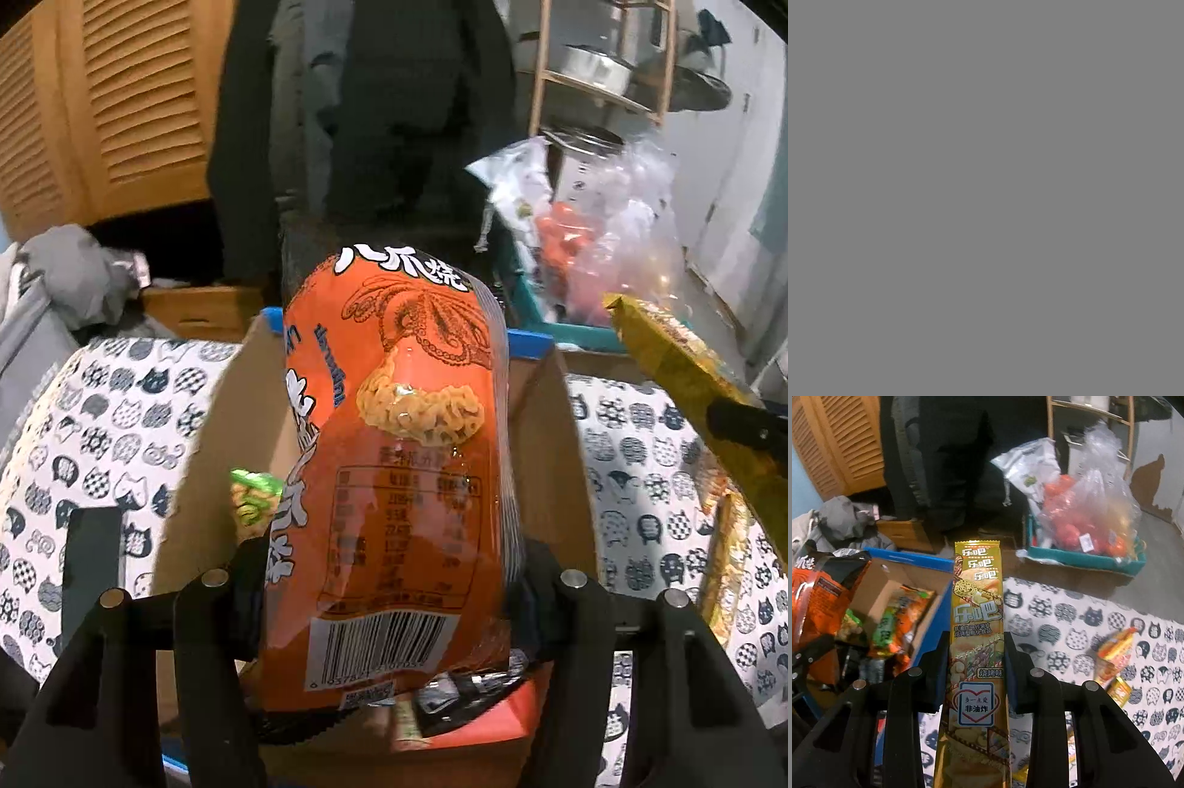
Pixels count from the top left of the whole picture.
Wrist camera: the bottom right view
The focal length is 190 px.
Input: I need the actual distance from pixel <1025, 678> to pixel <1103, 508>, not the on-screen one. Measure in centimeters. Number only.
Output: 43
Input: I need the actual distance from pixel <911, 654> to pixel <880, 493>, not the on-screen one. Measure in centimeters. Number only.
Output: 89
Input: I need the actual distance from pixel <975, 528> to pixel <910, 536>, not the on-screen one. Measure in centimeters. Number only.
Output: 33
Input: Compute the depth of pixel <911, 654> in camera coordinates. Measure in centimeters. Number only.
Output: 28
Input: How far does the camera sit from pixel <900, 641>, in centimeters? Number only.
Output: 27
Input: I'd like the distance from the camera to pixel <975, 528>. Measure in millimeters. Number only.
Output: 821
